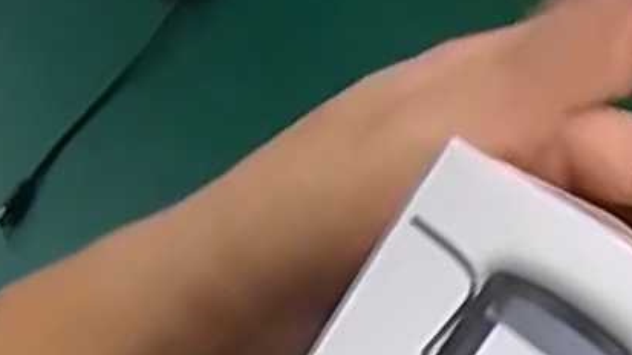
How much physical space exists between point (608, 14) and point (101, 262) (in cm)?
12.7

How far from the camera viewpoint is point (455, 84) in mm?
223

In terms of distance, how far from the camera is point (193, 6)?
1.883 feet

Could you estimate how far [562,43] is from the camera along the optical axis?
215mm

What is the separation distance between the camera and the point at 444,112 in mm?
224

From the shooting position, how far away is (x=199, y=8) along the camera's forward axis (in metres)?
0.57

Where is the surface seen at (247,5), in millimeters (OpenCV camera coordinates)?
(-37, -92, 591)

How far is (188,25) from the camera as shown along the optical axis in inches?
22.30

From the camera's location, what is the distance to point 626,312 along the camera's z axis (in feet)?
0.59

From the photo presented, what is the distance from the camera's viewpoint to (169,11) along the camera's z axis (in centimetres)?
56.8

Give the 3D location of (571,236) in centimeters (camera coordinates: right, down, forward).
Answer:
(4.1, 1.0, 18.6)

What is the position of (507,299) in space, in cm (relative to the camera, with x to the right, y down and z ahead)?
(3.2, 2.1, 19.1)

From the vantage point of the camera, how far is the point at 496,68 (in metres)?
0.22
